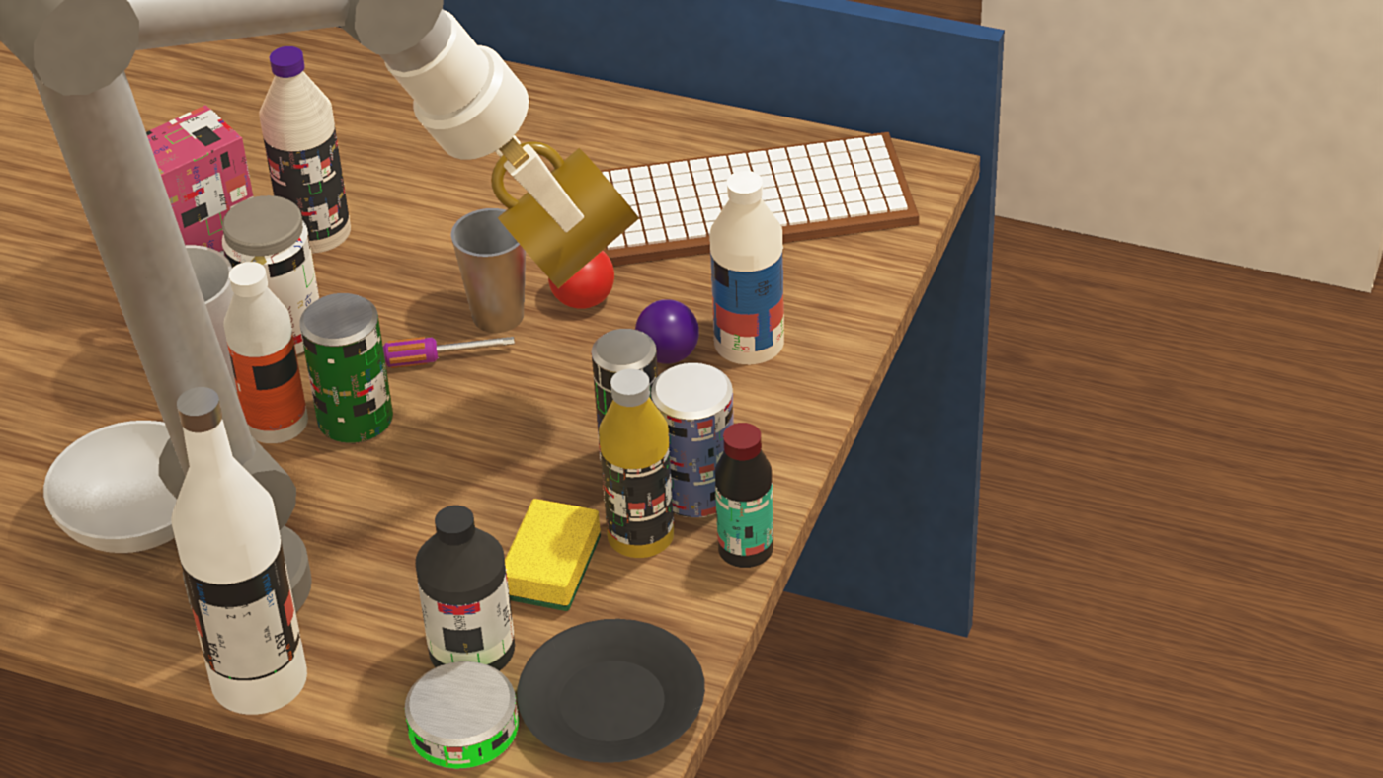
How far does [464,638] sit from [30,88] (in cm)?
94.3

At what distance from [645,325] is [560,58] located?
1.521 feet

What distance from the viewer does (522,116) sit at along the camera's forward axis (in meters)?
2.052

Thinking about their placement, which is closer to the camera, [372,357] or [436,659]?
[436,659]

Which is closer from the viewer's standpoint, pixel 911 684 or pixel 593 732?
pixel 593 732

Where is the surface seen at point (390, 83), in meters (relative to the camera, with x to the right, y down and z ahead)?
(-0.302, -0.307, 2.691)

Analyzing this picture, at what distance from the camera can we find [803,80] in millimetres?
2604

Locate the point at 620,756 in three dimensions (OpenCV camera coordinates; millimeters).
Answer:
(-53, 279, 2027)

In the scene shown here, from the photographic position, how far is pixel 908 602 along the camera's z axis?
3.054m

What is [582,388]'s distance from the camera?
2352 mm

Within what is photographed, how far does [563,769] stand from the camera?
204.1cm

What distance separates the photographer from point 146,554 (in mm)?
2223

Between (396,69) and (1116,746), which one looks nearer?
(396,69)

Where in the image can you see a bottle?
(234,569)

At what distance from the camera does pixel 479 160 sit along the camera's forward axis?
102.14 inches

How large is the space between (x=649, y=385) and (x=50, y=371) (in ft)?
1.880

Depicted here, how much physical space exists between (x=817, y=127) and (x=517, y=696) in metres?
0.776

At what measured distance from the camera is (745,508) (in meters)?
2.141
